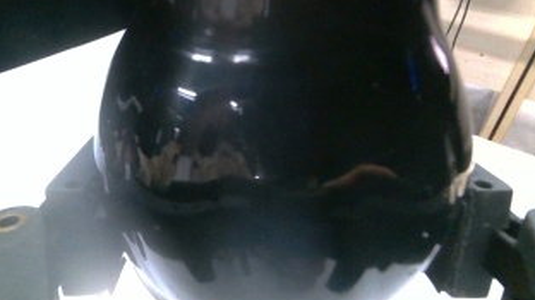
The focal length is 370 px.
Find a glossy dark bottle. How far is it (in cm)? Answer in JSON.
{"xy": [283, 143], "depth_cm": 5.3}
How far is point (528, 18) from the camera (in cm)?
108.7
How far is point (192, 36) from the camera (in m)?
0.054
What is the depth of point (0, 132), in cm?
34.5
